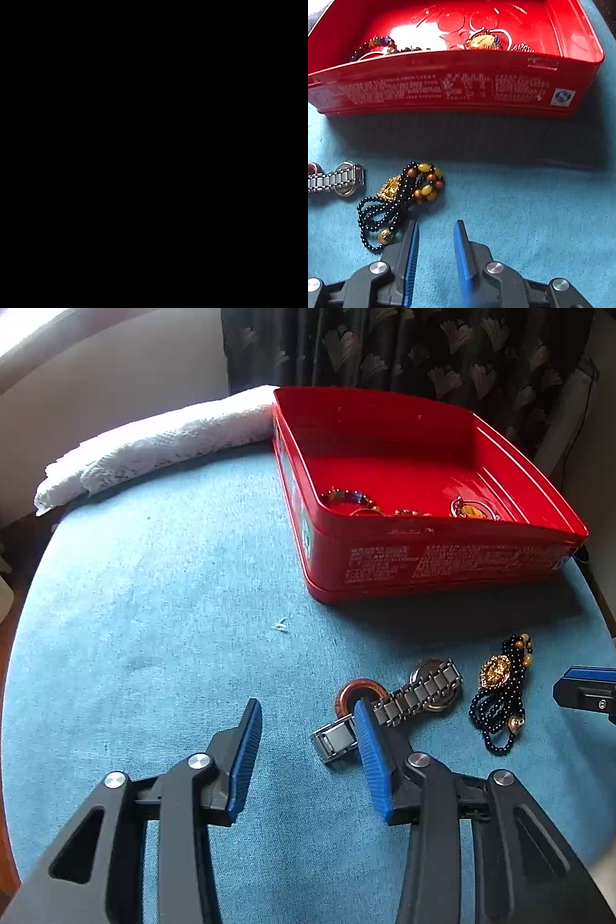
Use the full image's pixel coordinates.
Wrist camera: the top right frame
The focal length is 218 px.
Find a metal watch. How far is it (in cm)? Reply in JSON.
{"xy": [332, 180], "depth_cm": 17.3}
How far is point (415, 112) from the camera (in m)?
0.180
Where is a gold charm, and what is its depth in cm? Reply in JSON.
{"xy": [390, 188], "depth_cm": 16.2}
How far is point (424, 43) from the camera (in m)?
0.201
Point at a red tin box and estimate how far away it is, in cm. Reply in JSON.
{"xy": [452, 91], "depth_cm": 14.3}
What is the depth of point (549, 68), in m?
0.101
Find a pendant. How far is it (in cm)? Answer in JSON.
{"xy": [482, 42], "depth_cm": 17.0}
